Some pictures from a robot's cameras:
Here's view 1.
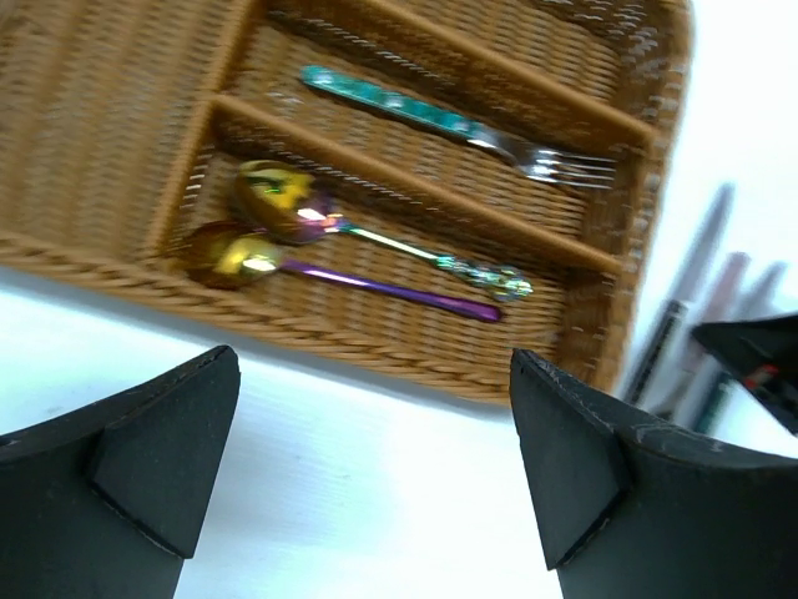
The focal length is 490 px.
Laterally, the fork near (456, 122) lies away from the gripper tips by 0.047 m right.
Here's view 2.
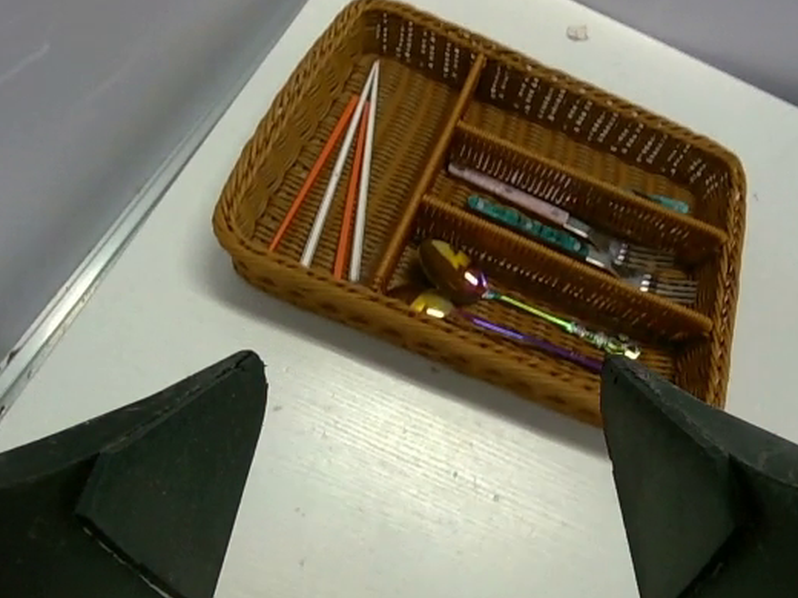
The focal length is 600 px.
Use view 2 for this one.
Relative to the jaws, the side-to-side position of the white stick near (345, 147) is 0.088 m left.
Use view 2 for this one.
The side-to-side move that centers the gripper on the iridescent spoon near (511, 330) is 0.051 m right.
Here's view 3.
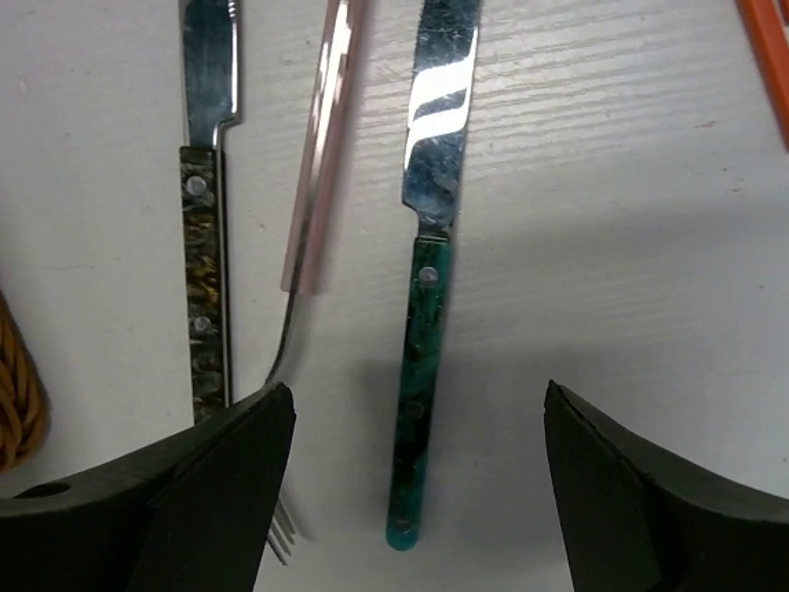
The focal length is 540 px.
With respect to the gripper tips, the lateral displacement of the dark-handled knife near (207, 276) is 0.072 m left.
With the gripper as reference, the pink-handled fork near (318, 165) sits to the left.
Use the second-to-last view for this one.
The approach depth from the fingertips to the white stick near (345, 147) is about 0.345 m.
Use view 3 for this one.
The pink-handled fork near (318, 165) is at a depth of 0.170 m.
